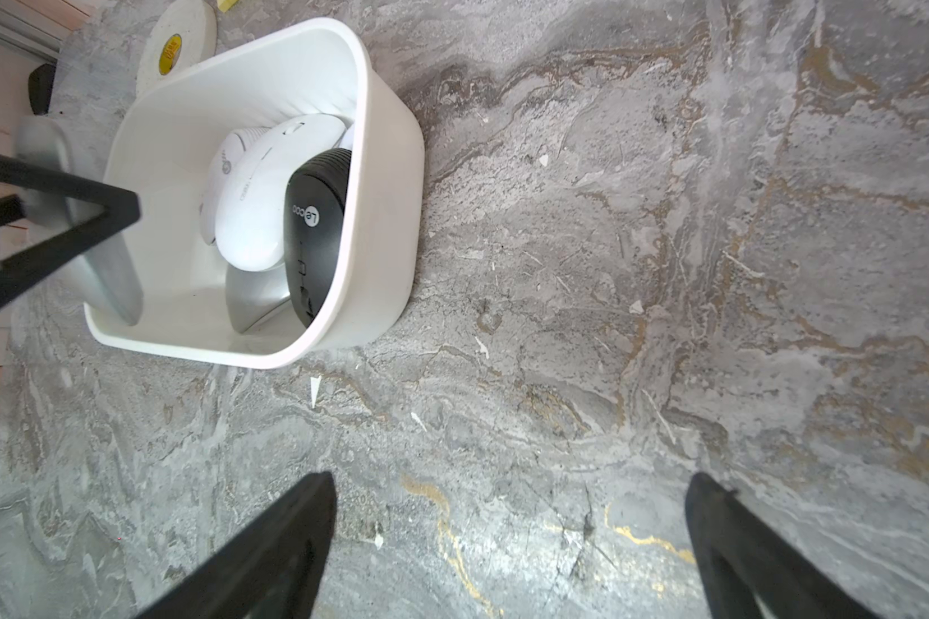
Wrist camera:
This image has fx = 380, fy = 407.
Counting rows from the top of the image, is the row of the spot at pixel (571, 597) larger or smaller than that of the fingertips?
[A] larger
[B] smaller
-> A
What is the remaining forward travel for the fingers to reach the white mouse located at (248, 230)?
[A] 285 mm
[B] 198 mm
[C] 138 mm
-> C
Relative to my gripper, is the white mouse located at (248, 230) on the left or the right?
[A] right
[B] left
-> B
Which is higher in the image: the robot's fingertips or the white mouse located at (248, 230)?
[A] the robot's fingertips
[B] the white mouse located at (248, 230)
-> B
